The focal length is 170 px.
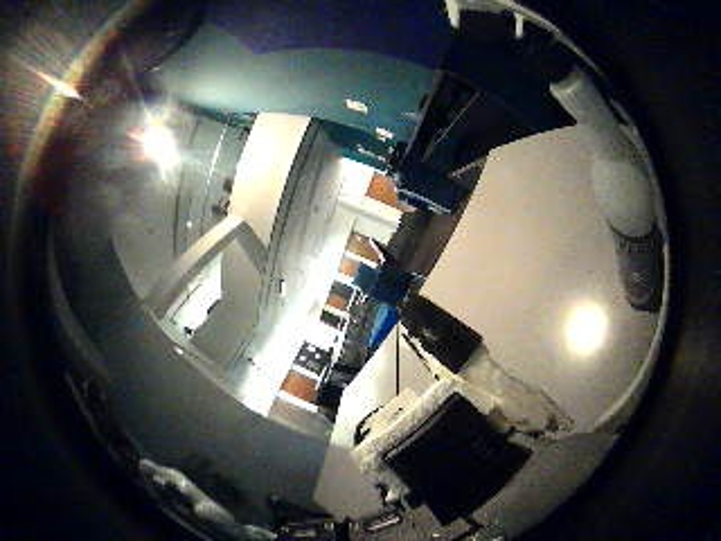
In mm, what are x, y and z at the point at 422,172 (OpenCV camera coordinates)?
(972, -1428, 2269)

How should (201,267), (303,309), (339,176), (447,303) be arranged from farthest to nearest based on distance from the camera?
(303,309) > (339,176) > (201,267) > (447,303)

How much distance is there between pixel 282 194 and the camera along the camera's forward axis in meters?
3.301

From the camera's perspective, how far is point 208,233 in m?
2.987

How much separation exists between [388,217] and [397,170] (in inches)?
141.07

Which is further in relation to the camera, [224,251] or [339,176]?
[339,176]

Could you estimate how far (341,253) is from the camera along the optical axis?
20.516 feet

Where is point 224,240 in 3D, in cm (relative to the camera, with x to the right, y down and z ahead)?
(-288.7, -59.1, 307.6)

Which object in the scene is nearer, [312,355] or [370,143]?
[370,143]

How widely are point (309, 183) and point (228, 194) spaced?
7.454 ft

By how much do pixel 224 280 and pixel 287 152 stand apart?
360.5cm

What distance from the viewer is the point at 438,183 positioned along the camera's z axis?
7.492 feet

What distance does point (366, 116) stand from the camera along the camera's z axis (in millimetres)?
2121

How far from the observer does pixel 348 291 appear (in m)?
6.506

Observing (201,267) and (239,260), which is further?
(239,260)

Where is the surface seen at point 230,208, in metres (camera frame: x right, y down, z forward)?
(-3.156, -1.467, 3.502)

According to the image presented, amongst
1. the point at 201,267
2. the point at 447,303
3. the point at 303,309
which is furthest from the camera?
the point at 303,309

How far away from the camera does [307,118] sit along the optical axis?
9.145 ft

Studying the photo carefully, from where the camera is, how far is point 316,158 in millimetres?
3766

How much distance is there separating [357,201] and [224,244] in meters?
4.453

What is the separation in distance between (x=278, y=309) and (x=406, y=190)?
4878 mm

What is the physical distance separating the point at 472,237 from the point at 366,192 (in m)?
5.982

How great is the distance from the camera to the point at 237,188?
337.3 centimetres
